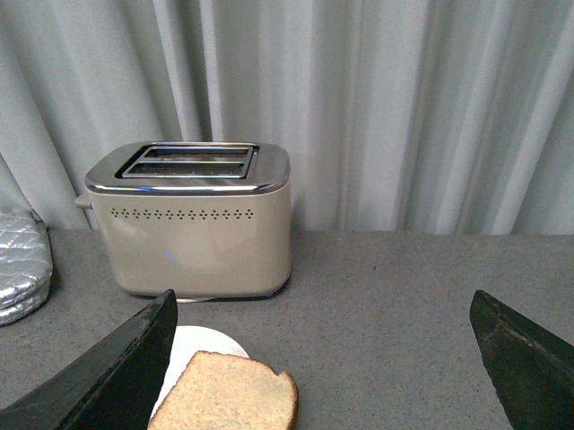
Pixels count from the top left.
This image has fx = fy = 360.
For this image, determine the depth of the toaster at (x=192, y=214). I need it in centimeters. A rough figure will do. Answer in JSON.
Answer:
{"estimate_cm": 42}
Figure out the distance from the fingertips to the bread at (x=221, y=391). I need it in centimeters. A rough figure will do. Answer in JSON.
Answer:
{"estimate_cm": 31}
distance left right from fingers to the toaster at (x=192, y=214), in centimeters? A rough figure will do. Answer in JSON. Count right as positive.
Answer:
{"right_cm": -12}
